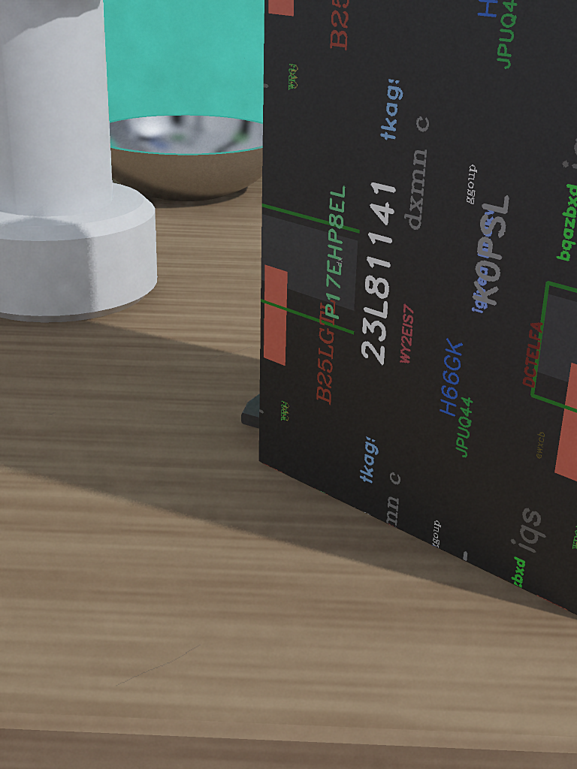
Let me know the depth of point (56, 370).
[A] 0.172 metres
[B] 0.324 metres
-> B
Let me know the depth of the bowl at (187, 168).
[A] 0.477 metres
[B] 0.832 metres
[C] 1.452 metres
-> A
Let me know the depth of point (283, 363).
[A] 0.571 metres
[B] 0.381 metres
[C] 0.255 metres
[D] 0.854 metres
-> C
Let me know the depth of point (431, 176).
[A] 0.314 metres
[B] 0.208 metres
-> B
Let me know the depth of point (346, 247).
[A] 0.346 metres
[B] 0.229 metres
[C] 0.789 metres
[D] 0.523 metres
-> B
Let me know the depth of point (342, 335).
[A] 0.156 metres
[B] 0.238 metres
-> B
